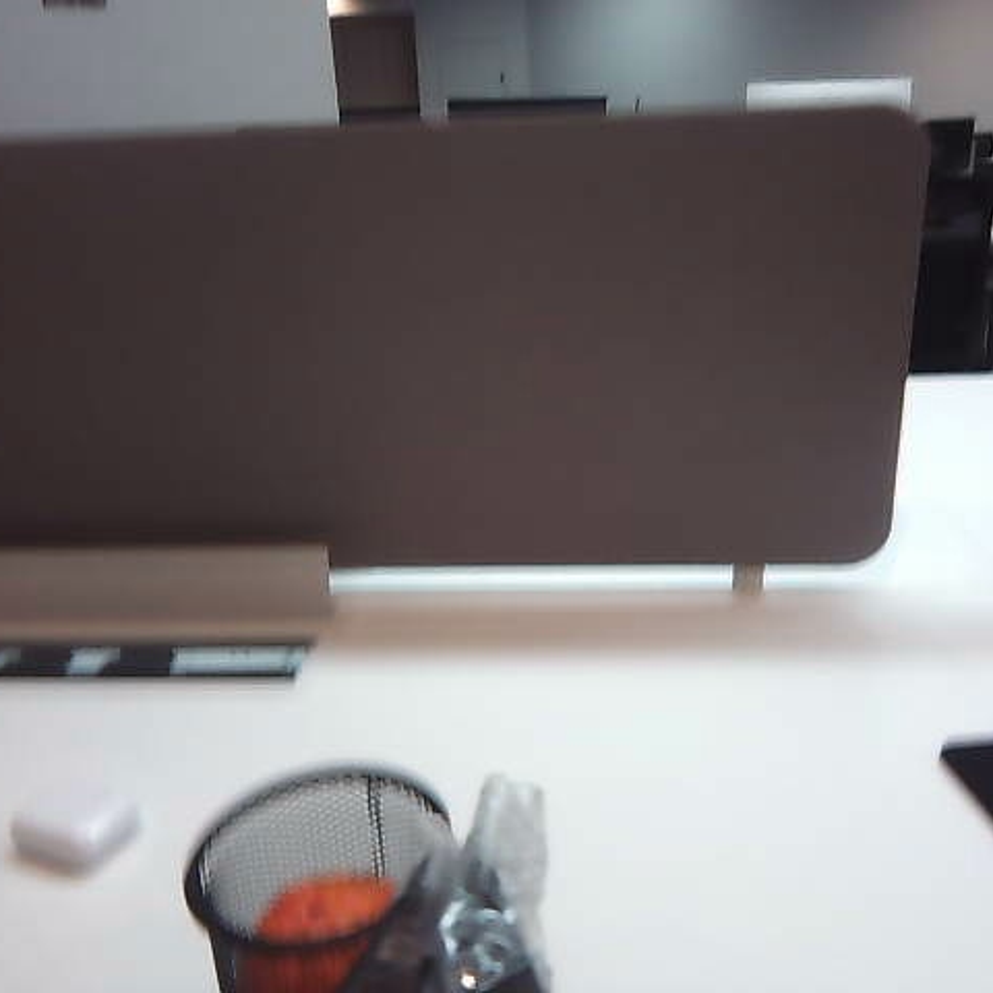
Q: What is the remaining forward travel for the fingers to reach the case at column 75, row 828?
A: around 9.6 in
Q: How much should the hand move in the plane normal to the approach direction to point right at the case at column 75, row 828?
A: left 8.9 in, down 11.9 in
